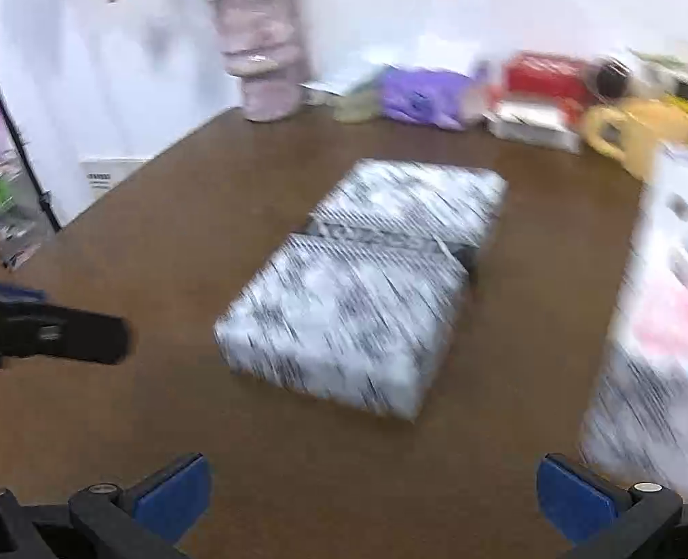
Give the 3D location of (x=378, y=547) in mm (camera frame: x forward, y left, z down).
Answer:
(265, -20, 156)

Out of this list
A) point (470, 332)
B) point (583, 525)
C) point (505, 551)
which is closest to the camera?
point (583, 525)

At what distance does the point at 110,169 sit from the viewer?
1.204 metres

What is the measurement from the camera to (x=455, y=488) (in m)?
0.290

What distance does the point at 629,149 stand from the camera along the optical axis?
549mm

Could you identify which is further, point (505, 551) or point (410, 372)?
point (410, 372)

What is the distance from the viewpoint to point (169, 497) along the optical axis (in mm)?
96

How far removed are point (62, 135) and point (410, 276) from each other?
123.2 centimetres

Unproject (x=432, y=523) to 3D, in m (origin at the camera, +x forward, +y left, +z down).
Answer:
(0.273, -0.053, 0.144)

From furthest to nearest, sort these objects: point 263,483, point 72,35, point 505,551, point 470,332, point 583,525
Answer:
point 72,35
point 470,332
point 263,483
point 505,551
point 583,525

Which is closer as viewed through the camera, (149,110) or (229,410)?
(229,410)

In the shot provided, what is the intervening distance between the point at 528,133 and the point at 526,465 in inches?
20.26

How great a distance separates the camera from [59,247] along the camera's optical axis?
673 mm

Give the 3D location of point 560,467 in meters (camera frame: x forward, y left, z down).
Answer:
(0.105, -0.051, 0.043)

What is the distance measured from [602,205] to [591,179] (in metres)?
0.071

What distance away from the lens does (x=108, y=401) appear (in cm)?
39.7

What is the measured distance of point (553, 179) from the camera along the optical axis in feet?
1.934

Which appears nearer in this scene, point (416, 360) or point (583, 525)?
point (583, 525)

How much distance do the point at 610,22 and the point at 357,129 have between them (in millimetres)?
435

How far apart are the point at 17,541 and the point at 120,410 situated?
364mm

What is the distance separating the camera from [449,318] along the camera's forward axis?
1.321ft

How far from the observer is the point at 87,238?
67.2cm

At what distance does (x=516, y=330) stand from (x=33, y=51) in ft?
4.475
